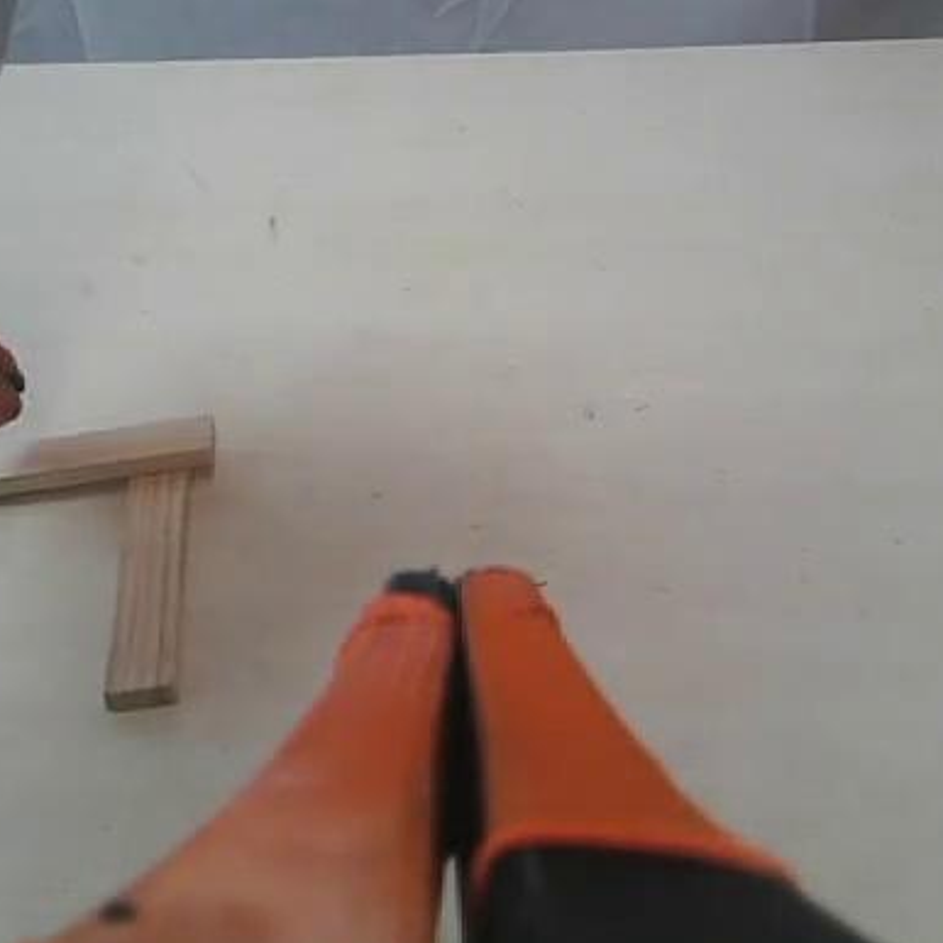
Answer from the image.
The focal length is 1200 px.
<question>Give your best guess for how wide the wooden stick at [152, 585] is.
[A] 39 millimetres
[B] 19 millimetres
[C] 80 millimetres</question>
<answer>[B]</answer>
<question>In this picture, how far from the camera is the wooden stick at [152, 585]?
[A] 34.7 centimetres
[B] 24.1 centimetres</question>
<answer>[A]</answer>
